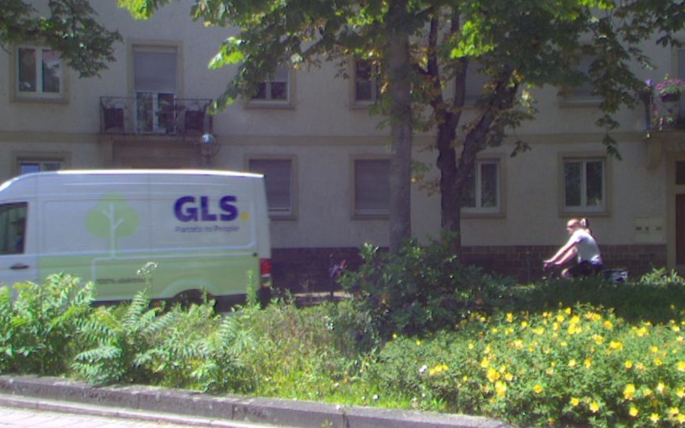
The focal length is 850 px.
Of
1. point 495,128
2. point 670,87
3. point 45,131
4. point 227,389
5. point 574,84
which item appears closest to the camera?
point 227,389

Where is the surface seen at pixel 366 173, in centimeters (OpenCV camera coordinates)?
(68, -113, 2453)

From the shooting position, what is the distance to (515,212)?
24.5m

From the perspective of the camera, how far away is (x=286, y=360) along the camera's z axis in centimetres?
849

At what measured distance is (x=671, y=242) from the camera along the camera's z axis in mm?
24030

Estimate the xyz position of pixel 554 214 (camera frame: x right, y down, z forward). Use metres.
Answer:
(6.07, 0.03, 24.41)

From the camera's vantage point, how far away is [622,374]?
542 cm

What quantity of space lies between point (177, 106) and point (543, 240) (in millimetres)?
10878

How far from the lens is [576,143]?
960 inches

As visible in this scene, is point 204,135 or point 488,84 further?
point 488,84

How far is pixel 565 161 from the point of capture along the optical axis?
2459cm

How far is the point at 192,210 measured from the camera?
41.2 feet

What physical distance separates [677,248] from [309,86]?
37.2ft

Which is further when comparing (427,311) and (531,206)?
(531,206)

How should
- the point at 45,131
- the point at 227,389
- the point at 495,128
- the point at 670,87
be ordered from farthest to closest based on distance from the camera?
the point at 670,87 > the point at 45,131 > the point at 495,128 > the point at 227,389

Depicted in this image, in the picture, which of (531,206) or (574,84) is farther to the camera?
(531,206)

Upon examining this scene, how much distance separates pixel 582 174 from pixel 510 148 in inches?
87.8

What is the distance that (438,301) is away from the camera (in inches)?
291

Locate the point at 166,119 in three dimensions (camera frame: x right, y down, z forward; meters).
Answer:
(-4.71, -2.41, 22.58)

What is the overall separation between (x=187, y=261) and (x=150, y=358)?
511cm

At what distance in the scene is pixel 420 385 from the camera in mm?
6176

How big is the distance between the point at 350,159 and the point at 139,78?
6.25m

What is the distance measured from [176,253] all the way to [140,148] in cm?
1137
